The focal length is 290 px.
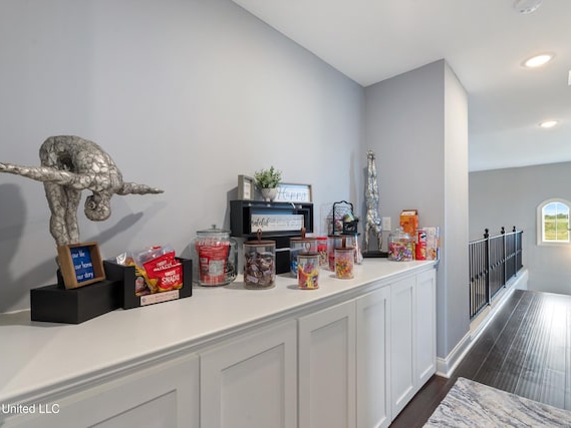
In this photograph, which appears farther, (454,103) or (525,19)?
(454,103)

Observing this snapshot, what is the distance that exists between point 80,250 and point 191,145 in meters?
0.69

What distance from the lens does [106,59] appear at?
3.89ft

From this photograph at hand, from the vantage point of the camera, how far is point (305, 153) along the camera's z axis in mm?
2049

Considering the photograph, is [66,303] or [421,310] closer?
[66,303]

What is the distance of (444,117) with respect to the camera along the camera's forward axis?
2.18 m

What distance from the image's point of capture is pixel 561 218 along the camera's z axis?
21.2 feet

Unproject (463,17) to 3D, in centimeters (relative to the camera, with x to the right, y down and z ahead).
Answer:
(109, -120, 172)

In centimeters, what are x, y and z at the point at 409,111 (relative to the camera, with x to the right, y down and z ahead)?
(104, -85, 237)

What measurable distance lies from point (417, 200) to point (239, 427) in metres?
2.02

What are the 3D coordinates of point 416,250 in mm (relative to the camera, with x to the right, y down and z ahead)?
(971, 266, 2086)

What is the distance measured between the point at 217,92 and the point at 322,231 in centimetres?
119

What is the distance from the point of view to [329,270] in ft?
5.73

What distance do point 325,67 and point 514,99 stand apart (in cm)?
213

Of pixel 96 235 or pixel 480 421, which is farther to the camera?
pixel 480 421

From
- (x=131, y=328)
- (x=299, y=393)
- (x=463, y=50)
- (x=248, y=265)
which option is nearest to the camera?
(x=131, y=328)

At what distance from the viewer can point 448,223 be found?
2.21 metres

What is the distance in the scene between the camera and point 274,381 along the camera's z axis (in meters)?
0.98

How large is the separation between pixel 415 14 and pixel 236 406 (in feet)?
7.16

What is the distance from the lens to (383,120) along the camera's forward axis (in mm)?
2542

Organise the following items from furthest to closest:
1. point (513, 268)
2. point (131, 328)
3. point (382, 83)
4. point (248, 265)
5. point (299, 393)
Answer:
1. point (513, 268)
2. point (382, 83)
3. point (248, 265)
4. point (299, 393)
5. point (131, 328)

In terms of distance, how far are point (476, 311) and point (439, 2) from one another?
3.03 m

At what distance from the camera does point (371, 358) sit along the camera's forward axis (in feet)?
4.66
